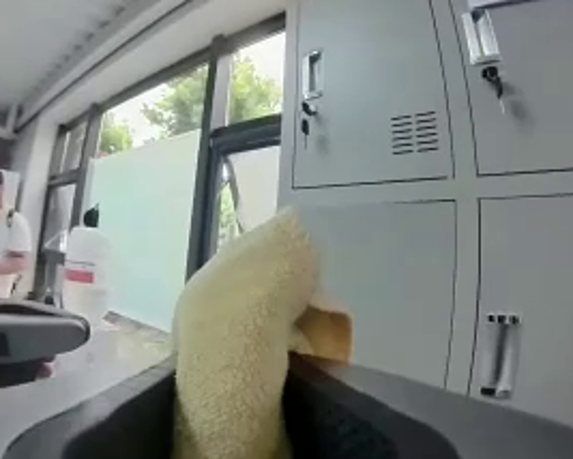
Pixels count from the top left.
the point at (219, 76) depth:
1754mm
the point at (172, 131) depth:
2067mm
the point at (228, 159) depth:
1774mm
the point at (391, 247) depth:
468mm
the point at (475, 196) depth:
415mm
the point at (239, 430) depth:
82mm
